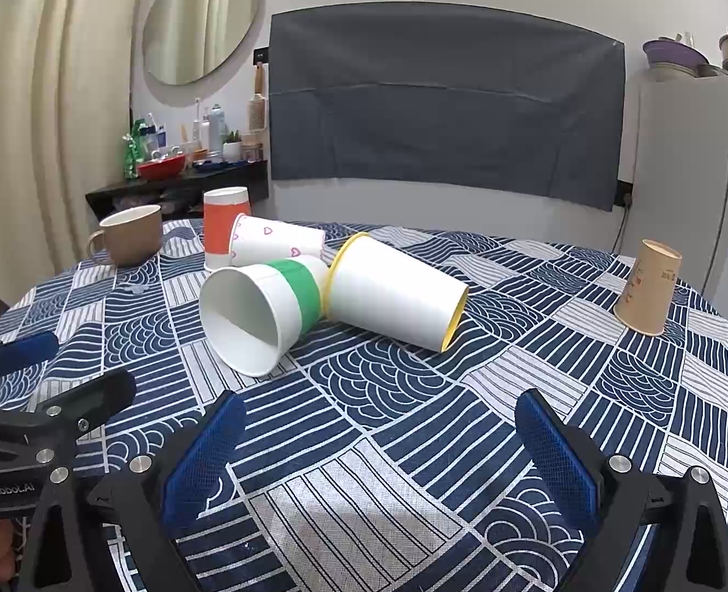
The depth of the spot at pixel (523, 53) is 0.72 meters.
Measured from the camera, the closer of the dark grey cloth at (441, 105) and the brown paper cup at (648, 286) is the brown paper cup.
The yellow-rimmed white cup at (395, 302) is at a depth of 0.23 meters.
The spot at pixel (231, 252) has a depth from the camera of 0.30 meters.
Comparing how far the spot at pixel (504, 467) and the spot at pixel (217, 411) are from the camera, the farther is the spot at pixel (504, 467).
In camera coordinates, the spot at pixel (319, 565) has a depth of 0.11 meters.
